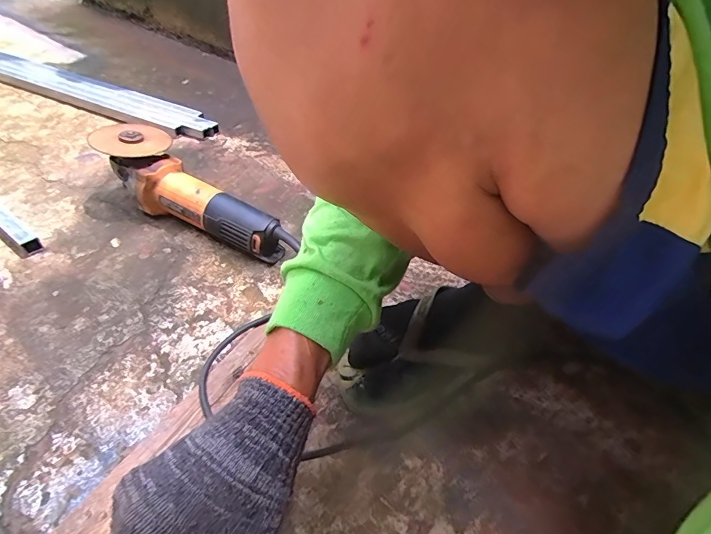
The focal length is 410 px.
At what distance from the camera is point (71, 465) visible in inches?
13.01

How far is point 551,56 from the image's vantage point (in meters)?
0.102

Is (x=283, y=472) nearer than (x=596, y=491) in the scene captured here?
Yes

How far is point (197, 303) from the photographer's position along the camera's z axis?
0.466m

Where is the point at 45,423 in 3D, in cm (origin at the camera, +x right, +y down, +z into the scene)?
(-26.9, 13.6, 35.2)

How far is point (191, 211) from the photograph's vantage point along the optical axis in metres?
0.517

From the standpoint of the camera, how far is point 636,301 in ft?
0.606

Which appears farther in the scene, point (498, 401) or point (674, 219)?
point (498, 401)

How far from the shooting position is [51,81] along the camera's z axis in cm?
80.4

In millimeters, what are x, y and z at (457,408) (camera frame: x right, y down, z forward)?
(100, 139, 397)

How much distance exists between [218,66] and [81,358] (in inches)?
32.44

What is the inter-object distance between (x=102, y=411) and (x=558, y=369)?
45.4 centimetres

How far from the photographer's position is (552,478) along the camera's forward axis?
0.356 m

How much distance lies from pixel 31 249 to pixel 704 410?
756 millimetres

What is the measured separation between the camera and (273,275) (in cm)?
50.8

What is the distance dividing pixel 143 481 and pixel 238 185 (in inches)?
20.39

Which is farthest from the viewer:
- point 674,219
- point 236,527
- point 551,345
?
point 551,345

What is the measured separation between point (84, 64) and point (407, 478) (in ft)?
3.605

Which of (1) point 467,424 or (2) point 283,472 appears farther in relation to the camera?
(1) point 467,424

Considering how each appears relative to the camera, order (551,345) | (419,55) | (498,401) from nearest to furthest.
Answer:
(419,55)
(498,401)
(551,345)

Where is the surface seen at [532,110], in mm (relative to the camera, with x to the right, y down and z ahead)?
(50, -44, 114)

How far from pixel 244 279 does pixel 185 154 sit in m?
0.328

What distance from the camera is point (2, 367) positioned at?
0.386 m
